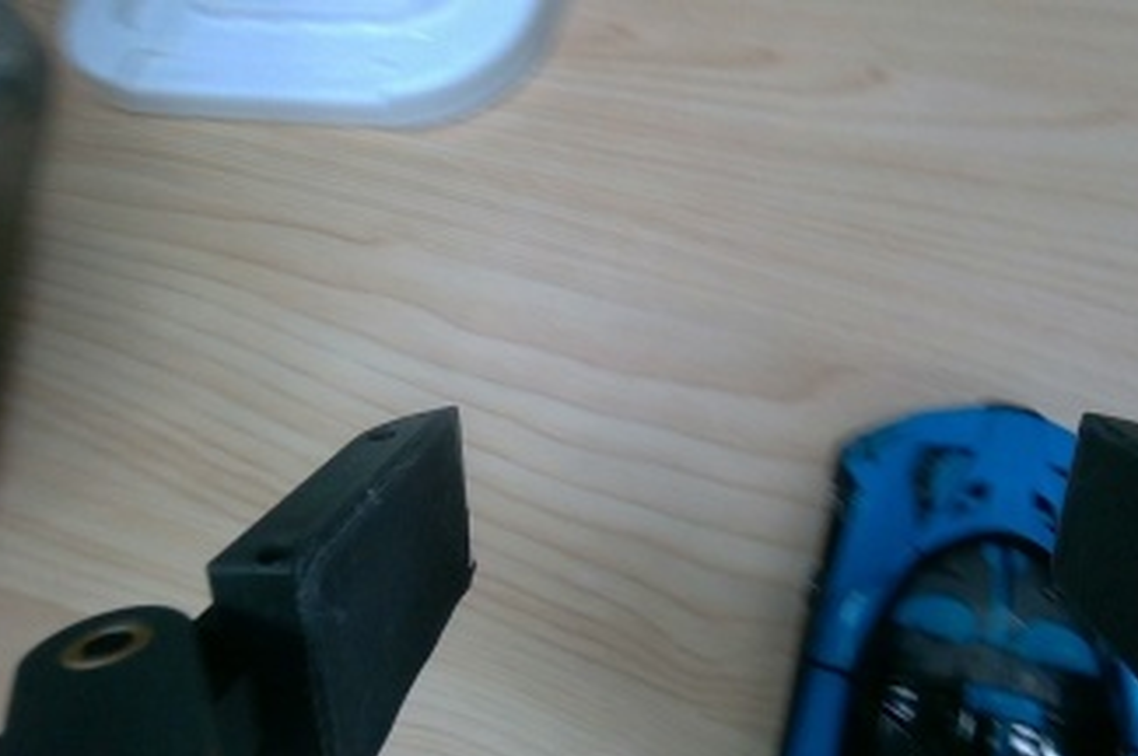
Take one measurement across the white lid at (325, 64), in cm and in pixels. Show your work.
True size ≈ 15.4 cm
Opposite edges: (71, 64), (533, 64)
Size in pixels = 533 - 71 = 462 px
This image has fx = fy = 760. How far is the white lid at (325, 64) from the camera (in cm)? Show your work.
Depth = focal length × true size / size in pixels = 760 × 15.4 / 462 = 25.3 cm
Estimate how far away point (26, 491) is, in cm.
19.5
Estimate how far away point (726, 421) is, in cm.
18.1
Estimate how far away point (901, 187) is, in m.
0.20
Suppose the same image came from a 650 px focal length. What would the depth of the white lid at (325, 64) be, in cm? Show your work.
Depth = focal length × true size / size in pixels = 650 × 15.4 / 462 = 21.7 cm
